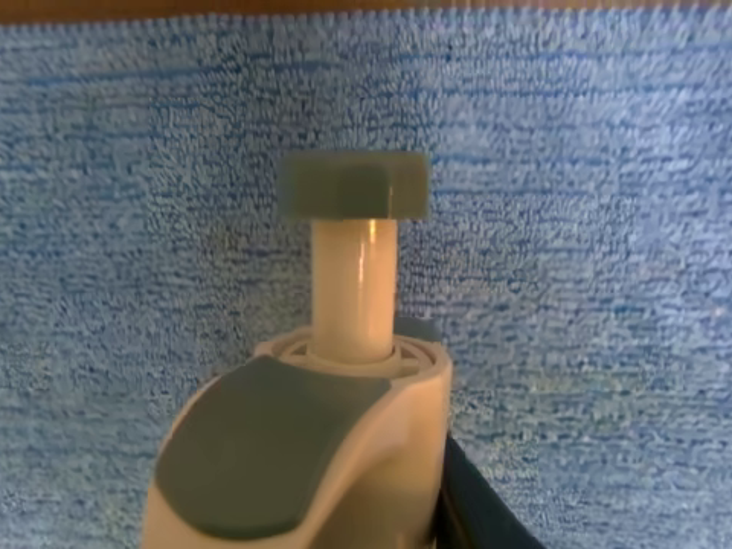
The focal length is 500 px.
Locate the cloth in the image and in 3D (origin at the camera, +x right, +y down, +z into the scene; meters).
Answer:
(648, 229), at (0.067, -0.011, 0.121)

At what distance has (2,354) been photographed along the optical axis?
14.3 centimetres

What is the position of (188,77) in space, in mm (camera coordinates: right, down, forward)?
(-43, -48, 117)

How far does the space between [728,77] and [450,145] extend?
59 mm

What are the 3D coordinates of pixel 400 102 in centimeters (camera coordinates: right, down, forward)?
(0.8, -4.0, 11.6)

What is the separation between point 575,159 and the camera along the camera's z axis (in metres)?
0.12

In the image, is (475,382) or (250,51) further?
(475,382)

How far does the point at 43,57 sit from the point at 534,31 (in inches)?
4.61

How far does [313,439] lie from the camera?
0.06m

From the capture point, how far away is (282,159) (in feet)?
0.40

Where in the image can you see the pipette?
[311, 443]

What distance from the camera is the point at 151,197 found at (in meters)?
0.13

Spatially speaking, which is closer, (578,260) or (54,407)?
(578,260)

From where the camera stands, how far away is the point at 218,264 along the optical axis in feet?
0.43

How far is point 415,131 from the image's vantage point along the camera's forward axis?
11.8 cm

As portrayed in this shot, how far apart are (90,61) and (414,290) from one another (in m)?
0.10

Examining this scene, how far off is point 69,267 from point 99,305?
0.01 metres

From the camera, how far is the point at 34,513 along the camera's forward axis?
161mm

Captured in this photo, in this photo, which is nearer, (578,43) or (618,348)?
(578,43)
